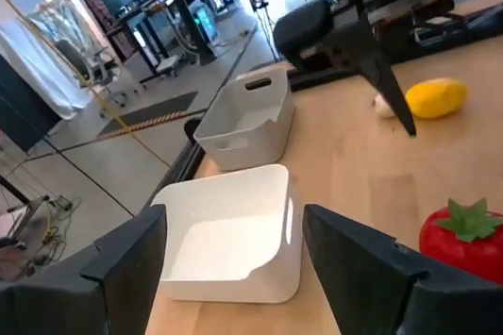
How much more forward travel do the fingers need to be level with the yellow lemon?
29.9 cm
How much more forward travel do the fingers need to be level with the tomato?
8.9 cm
Please report the up or down distance, in the wrist camera image, between the gripper's pointing line and the yellow lemon.
0.8 cm up
How far is the tomato laterally from where the fingertips are?
18.4 cm to the right
Up-down offset from the TCP line to the tomato, per the wrist camera?
8.0 cm down
